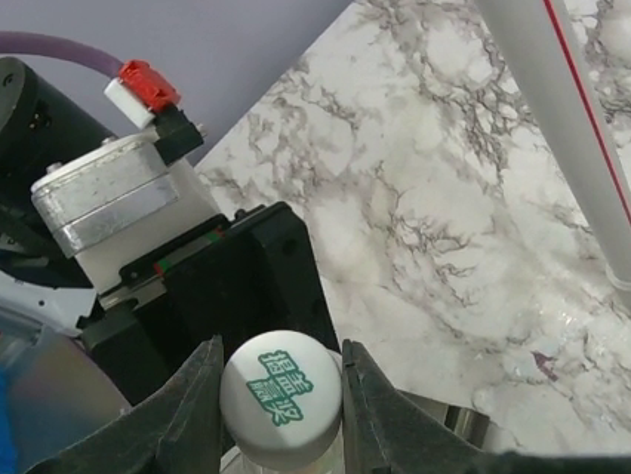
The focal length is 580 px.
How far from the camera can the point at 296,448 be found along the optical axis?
0.12 m

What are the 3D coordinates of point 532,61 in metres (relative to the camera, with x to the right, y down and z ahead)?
(0.076, -0.062, 0.208)

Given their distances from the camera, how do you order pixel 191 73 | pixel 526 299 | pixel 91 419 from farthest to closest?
1. pixel 191 73
2. pixel 91 419
3. pixel 526 299

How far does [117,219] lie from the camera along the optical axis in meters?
0.18

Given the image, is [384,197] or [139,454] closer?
[139,454]

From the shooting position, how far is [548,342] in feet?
1.42

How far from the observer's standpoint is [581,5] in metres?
0.55

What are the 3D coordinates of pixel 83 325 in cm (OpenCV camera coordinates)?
(-20.8, 7.9, 51.5)

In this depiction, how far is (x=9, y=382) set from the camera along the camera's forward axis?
2.839 ft

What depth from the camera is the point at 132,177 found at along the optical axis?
0.606 feet

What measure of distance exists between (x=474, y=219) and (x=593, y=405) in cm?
18.7

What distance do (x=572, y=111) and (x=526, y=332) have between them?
25.4 centimetres

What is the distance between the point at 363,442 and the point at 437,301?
16.89 inches

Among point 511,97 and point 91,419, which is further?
point 91,419

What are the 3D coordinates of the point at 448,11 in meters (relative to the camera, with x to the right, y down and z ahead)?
(0.146, -0.247, 0.654)

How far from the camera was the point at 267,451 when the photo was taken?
4.68 inches

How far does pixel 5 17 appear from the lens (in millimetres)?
647

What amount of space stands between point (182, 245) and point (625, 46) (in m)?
0.45

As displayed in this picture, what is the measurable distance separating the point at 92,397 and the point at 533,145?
1.945ft

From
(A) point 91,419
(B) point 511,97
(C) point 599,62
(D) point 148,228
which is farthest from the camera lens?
(A) point 91,419

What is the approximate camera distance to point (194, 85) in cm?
78.5

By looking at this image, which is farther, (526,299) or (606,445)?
(526,299)

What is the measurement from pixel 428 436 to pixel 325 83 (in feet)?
2.22
